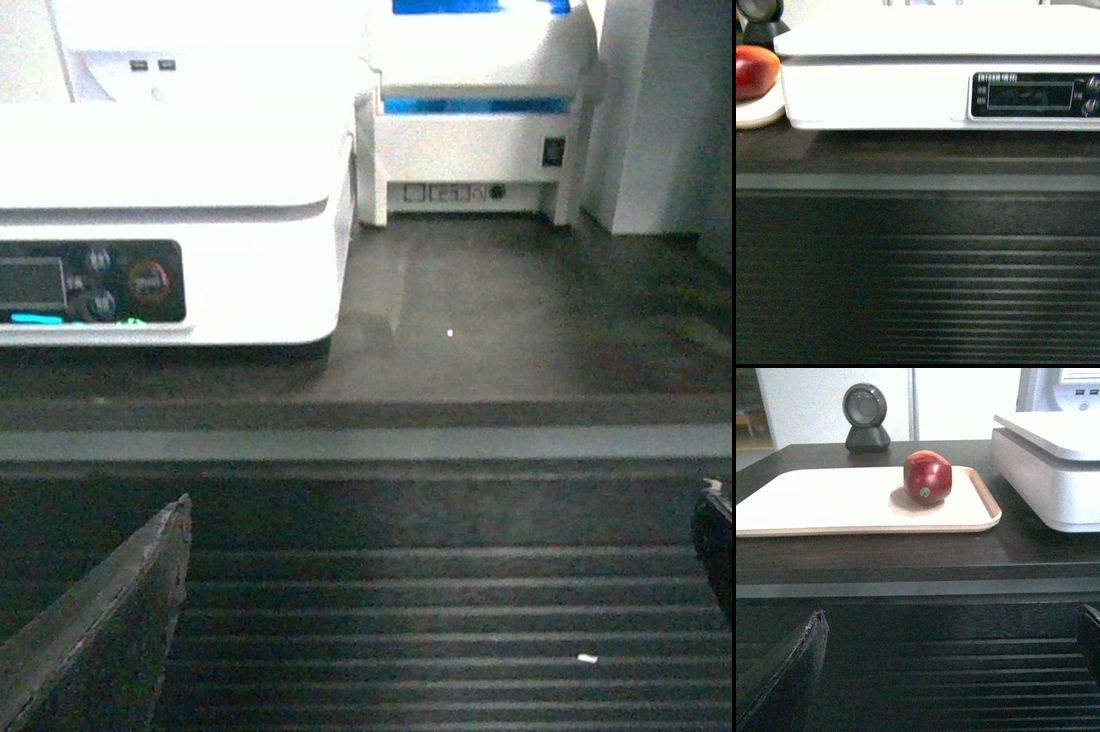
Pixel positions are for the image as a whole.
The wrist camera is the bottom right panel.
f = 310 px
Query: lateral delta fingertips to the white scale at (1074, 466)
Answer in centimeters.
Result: Roughly 12.0 centimeters to the right for the white scale at (1074, 466).
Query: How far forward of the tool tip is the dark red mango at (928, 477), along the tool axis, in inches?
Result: 10.8 inches in the pointing direction.
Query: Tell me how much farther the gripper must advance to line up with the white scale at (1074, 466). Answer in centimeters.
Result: That'd be 18.5 centimeters.
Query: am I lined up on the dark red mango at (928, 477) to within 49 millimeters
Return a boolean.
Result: true
